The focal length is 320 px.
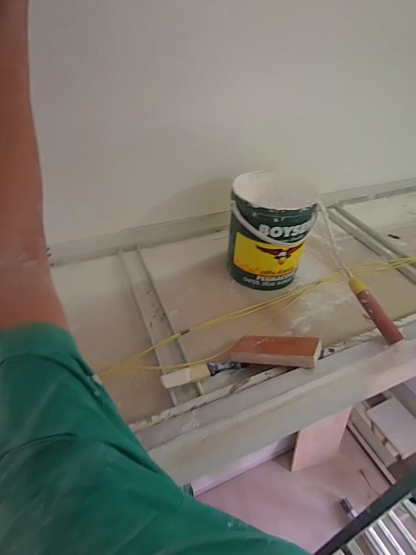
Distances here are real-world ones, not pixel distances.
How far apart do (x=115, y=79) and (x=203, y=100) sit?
0.170 metres

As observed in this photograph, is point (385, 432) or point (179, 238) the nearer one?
point (179, 238)

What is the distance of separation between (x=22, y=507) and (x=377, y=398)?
236.0cm

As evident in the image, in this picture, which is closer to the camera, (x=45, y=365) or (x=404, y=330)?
(x=45, y=365)

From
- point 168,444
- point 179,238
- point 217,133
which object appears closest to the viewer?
point 168,444

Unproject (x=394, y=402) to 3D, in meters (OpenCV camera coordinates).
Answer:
(1.183, 0.790, 2.019)

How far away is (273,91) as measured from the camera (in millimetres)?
605

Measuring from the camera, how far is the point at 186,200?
74.5cm

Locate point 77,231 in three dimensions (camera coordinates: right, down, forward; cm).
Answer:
(-28.1, -9.9, 68.5)

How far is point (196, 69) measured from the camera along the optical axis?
0.599 meters

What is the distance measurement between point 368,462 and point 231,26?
7.398 feet

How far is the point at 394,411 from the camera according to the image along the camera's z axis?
6.558 feet

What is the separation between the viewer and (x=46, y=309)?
30.5cm

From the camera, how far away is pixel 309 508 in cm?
182.9

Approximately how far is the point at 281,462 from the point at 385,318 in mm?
1760

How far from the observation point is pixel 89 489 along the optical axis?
0.199 m

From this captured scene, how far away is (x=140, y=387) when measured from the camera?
0.496 m

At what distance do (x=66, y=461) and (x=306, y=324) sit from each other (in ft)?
1.661

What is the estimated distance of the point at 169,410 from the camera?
1.438ft

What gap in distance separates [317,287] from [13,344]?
608 millimetres

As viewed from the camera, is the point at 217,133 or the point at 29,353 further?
the point at 217,133

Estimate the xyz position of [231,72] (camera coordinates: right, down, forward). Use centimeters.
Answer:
(4.4, -38.6, 59.9)

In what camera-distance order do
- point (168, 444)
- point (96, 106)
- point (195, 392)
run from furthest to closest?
point (96, 106)
point (195, 392)
point (168, 444)
